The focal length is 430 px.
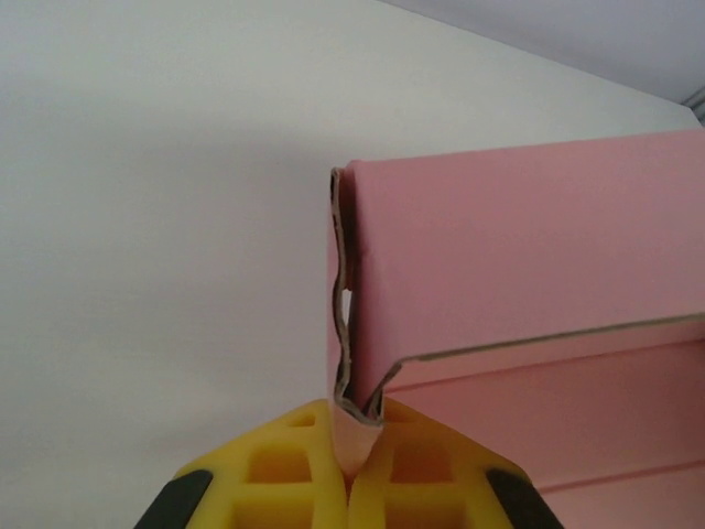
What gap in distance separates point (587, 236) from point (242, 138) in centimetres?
24.8

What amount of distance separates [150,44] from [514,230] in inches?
11.92

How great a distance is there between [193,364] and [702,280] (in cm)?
19.5

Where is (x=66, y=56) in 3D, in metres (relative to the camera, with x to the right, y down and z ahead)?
(-0.169, -0.124, 0.256)

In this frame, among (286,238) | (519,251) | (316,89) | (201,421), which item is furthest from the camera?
(316,89)

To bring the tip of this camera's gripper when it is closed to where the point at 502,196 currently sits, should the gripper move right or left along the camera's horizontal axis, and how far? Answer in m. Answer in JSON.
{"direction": "right", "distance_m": 0.025}

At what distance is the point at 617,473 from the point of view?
14.2 centimetres

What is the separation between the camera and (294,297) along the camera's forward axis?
0.794 ft

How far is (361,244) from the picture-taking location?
0.237 feet

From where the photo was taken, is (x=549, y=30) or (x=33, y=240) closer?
(x=33, y=240)

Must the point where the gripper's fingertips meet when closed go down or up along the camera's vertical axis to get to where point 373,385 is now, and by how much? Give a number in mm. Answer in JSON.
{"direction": "up", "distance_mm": 17}

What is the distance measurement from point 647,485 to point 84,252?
0.820ft

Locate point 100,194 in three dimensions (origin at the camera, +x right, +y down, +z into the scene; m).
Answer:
(-0.130, -0.037, 0.225)

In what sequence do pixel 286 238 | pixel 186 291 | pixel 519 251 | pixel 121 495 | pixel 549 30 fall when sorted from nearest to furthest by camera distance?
pixel 519 251 < pixel 121 495 < pixel 186 291 < pixel 286 238 < pixel 549 30

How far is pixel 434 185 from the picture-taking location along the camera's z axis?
0.078 m

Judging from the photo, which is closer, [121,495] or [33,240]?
[121,495]

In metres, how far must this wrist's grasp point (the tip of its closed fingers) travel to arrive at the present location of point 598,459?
0.102

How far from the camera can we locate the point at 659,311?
0.199 feet

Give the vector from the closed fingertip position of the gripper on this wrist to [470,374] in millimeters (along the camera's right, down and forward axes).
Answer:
(42, 5, 61)

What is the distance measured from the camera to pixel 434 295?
0.063 meters

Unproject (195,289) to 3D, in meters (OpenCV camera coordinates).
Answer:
(-0.079, 0.013, 0.222)

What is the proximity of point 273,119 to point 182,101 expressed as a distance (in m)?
0.060

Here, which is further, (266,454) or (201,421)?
(201,421)

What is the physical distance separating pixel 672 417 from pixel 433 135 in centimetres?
26.9

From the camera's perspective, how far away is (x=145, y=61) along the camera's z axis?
278 mm

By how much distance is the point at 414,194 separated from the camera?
77 millimetres

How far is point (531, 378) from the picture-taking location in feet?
0.511
